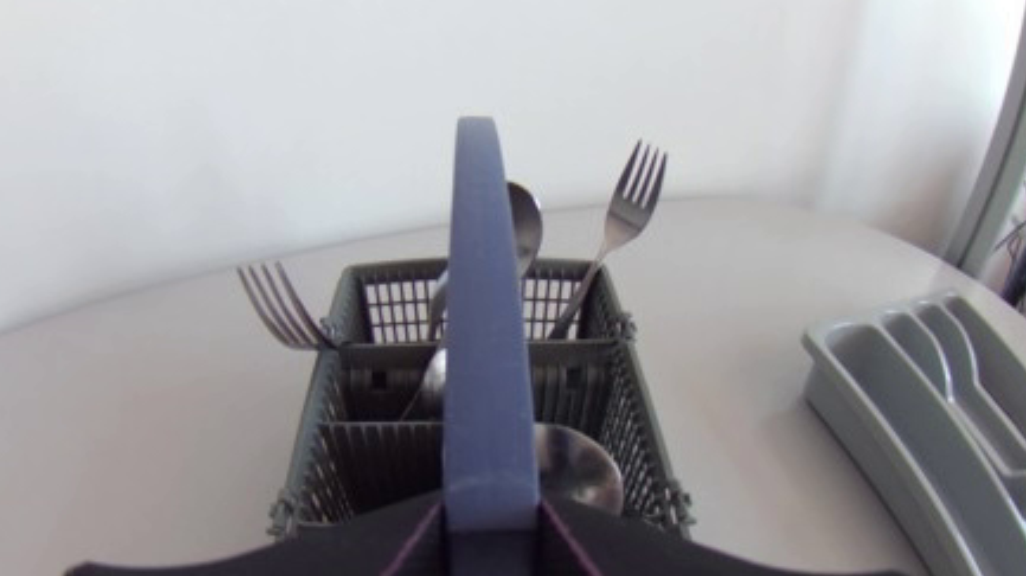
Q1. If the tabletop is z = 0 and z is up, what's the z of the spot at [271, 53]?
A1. 0.206 m

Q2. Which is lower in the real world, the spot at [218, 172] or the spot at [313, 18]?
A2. The spot at [218, 172]

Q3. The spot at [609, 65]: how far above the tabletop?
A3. 0.165 m

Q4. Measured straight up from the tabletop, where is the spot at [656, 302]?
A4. 0.000 m

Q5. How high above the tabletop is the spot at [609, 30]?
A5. 0.206 m

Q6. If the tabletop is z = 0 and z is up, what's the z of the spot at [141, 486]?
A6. 0.000 m

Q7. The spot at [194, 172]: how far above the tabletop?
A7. 0.107 m

